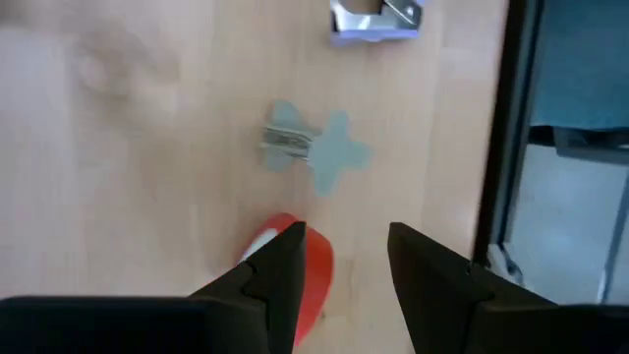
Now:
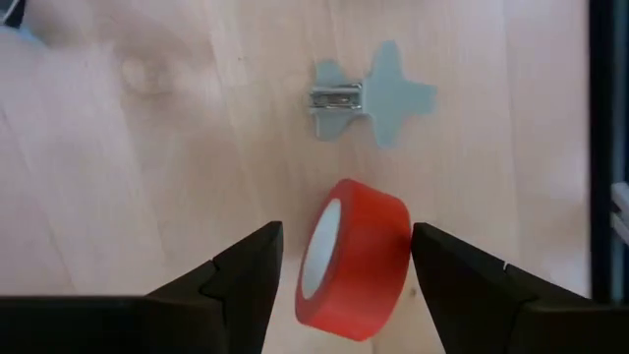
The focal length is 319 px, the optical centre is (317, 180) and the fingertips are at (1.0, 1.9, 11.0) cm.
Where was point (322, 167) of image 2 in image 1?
[262, 195]
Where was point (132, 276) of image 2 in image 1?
[43, 274]
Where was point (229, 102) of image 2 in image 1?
[183, 119]
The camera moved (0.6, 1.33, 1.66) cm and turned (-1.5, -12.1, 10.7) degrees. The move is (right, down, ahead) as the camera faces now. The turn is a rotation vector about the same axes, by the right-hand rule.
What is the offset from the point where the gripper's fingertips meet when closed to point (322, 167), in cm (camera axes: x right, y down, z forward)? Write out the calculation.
In image 1: (262, 195)
Lens distortion: small
Without the rotation = (262, 195) rotated by (1.5, 12.1, -10.7) degrees = (332, 190)
Shift in y = 190 - 167 = 23 px
Pixels from centre = 190 - 180 = 10 px
Depth = (focal length × move down - pixels from centre × move ahead) / shift = (319 × 1.33 - 10 × 1.66) / 23 = (424.27 - 16.6) / 23 = 407.67 / 23 = 17.7 cm
Right of the camera = (x - centre x) × depth / focal length = (322 - 317) × 17.7 / 319 = 0.3 cm
Down from the camera = (y - centre y) × depth / focal length = (167 - 180) × 17.7 / 319 = -0.7 cm
From the fingertips = (right, down, depth) - fingertips = (0.3, -0.7, 17.7) - (1.0, 1.9, 11.0) = (-0.7, -2.6, 6.7) cm
Would closing now pinch that exact spot? no
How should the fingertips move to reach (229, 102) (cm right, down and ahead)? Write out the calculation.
In image 1: (183, 119)
Lens distortion: small
Without the rotation = (183, 119) rotated by (1.5, 12.1, -10.7) degrees = (247, 133)
Shift in y = 133 - 102 = 31 px
Pixels from centre = 133 - 180 = -47 px
Depth = (focal length × move down - pixels from centre × move ahead) / shift = (319 × 1.33 - (-47) × 1.66) / 31 = (424.27 - (-78.02)) / 31 = 502.29 / 31 = 16.2 cm
Right of the camera = (x - centre x) × depth / focal length = (229 - 317) × 16.2 / 319 = -4.5 cm
Down from the camera = (y - centre y) × depth / focal length = (102 - 180) × 16.2 / 319 = -4.0 cm
From the fingertips = (right, down, depth) - fingertips = (-4.5, -4.0, 16.2) - (1.0, 1.9, 11.0) = (-5.5, -5.9, 5.2) cm
Would closing now pinch that exact spot? no
